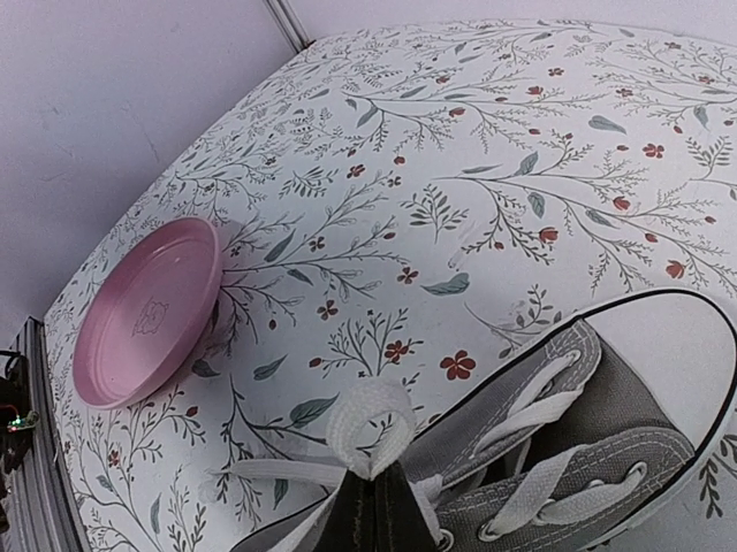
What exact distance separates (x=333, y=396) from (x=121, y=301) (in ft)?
0.921

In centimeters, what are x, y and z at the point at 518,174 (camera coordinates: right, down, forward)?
(10.1, -6.8, 24.9)

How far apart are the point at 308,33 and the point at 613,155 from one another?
0.669 metres

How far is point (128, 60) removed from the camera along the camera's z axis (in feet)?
1.632

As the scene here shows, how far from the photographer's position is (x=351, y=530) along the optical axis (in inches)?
2.44

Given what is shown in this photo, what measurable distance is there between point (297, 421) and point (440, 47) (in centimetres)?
44.0

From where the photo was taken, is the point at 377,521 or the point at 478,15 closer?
the point at 377,521

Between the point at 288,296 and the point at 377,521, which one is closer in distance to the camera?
the point at 377,521

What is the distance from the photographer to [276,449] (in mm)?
199

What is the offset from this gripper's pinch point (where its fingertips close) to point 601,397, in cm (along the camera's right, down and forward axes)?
(7.3, -1.3, 1.4)

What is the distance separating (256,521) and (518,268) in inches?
7.89

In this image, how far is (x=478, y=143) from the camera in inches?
11.21

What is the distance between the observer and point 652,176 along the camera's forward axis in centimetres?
20.2

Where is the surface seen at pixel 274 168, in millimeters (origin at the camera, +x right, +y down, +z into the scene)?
(-98, -109, 388)

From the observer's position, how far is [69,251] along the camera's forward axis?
1.753ft

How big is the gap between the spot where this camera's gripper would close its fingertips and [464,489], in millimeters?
30

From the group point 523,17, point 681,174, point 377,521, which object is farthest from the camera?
point 523,17

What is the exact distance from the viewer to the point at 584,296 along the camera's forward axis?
0.595ft

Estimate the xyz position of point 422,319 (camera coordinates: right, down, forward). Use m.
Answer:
(0.029, 0.025, 0.214)

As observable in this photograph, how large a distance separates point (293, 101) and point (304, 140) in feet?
0.429

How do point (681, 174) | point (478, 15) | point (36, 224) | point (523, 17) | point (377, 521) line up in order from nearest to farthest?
1. point (377, 521)
2. point (681, 174)
3. point (523, 17)
4. point (478, 15)
5. point (36, 224)

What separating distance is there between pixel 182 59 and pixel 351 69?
33.1 centimetres

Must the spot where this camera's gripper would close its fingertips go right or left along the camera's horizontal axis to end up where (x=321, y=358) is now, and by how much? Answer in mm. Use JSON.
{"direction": "left", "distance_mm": 30}

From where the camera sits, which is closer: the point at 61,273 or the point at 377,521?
the point at 377,521

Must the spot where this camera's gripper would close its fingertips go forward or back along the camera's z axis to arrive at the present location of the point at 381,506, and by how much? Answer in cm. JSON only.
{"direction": "back", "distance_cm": 2.2}

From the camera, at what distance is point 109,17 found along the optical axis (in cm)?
44.2

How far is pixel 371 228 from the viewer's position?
0.275 m
